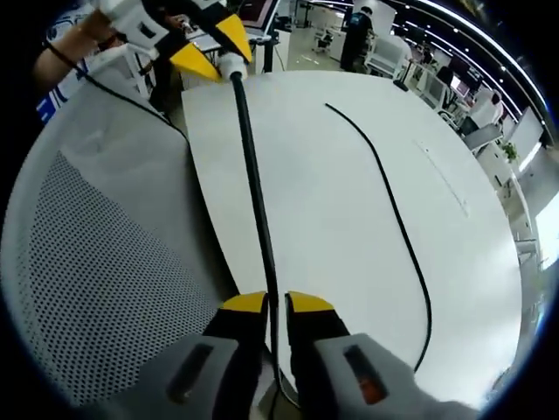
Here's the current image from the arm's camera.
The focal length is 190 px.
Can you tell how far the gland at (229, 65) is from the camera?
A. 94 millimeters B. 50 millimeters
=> A
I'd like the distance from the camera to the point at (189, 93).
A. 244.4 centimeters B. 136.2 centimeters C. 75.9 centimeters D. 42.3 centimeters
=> D
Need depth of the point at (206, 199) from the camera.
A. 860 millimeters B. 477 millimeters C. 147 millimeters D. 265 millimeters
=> D
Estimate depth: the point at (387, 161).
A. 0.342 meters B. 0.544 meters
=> A
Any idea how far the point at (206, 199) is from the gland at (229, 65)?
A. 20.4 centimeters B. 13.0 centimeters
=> A
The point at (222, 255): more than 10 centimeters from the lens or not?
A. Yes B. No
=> A
